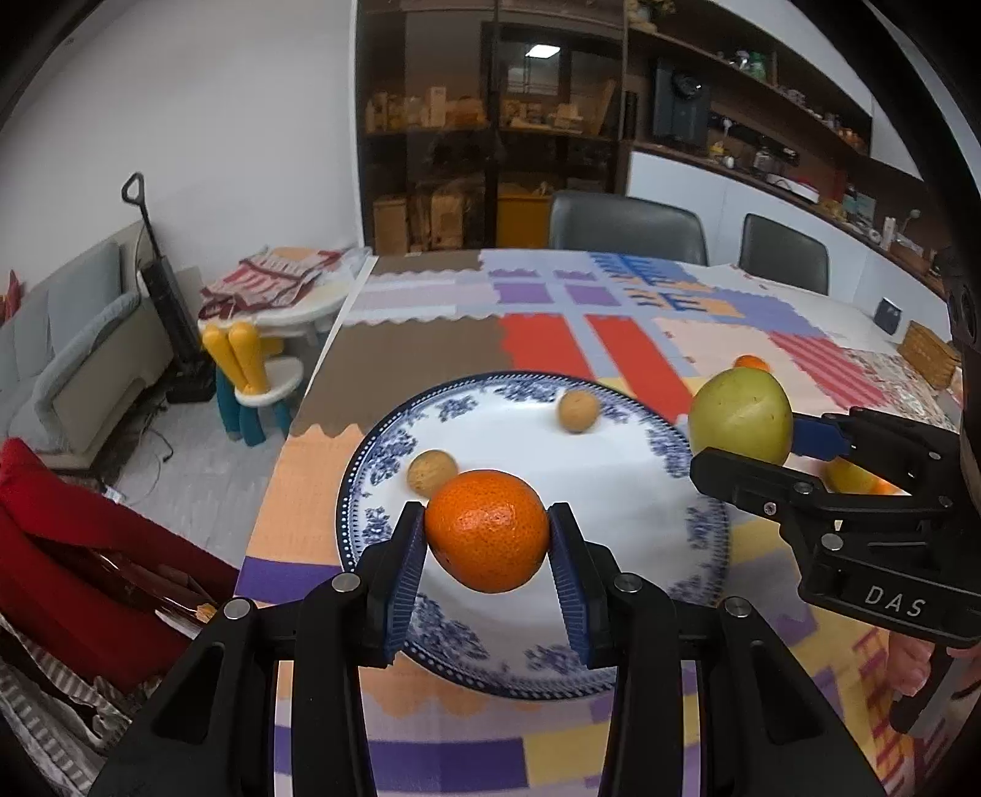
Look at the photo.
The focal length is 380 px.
depth from camera for the blue-rimmed plate
8.3 inches
Tell me the distance from the viewpoint to the large orange at (485, 518).
4.0 inches
Would a 3 inches slot accommodate the large orange at (485, 518) widthwise? Reply YES or NO.
YES
